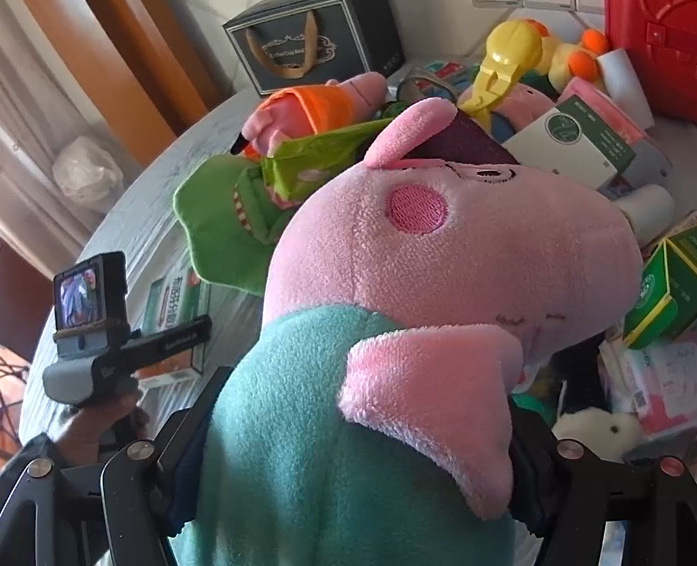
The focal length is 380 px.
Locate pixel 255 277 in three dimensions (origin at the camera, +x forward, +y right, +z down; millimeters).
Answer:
(376, -93, -6)

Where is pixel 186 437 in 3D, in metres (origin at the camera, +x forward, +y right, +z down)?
(0.083, -0.040, 0.038)

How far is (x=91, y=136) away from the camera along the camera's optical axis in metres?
1.25

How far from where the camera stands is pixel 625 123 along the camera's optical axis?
0.823 feet

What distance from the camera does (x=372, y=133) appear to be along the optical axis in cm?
32.7

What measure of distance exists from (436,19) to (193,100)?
56.9 centimetres

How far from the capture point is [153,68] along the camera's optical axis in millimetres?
701

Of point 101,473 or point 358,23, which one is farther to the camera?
point 358,23

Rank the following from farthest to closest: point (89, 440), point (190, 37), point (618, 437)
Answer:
point (190, 37), point (89, 440), point (618, 437)

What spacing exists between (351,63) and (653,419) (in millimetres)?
587

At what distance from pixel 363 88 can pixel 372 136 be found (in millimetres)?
139

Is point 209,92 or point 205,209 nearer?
point 205,209

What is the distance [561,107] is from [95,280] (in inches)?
16.25

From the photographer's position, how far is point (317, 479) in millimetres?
71

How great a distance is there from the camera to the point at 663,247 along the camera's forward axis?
17.2 cm

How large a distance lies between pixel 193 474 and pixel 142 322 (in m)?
0.40

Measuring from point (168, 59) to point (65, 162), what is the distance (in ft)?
2.68

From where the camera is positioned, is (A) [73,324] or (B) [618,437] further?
(A) [73,324]

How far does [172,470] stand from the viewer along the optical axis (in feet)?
0.24

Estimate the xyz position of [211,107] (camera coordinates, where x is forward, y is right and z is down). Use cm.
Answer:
(78.6, -32.4, -41.0)

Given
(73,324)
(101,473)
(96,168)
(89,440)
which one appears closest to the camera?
(101,473)

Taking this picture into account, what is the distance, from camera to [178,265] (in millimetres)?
465

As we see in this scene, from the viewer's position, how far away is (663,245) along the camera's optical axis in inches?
6.78
